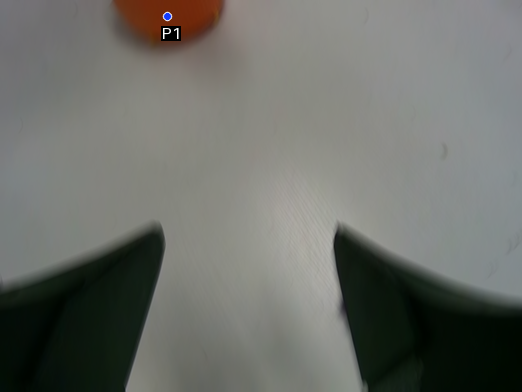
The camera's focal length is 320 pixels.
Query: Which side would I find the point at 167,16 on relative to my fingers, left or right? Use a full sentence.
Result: Compared with the jaws, the point at 167,16 is off to the left.
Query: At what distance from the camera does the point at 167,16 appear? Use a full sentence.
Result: Measured from the camera, the point at 167,16 is 37.2 centimetres away.
